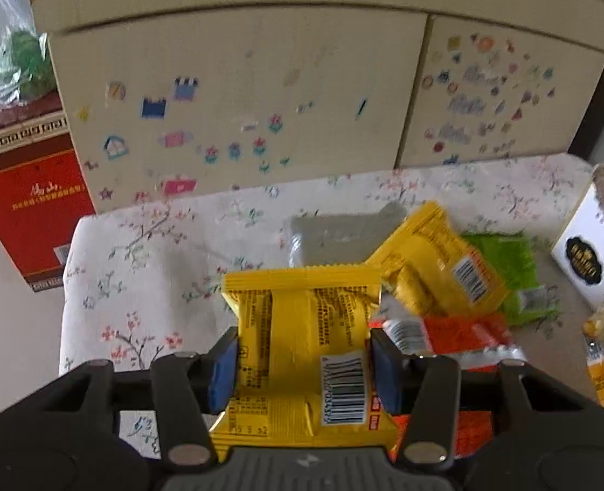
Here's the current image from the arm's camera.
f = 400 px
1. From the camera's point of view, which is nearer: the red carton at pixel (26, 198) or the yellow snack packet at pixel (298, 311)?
yellow snack packet
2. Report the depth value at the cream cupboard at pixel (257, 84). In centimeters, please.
25.5
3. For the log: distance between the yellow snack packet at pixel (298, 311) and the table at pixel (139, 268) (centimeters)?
15.8
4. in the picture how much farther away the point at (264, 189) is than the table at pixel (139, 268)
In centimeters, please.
6.6
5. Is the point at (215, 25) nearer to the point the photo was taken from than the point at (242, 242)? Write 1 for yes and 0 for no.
1
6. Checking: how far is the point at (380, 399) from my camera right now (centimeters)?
11.1
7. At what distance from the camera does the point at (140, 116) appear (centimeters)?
24.5
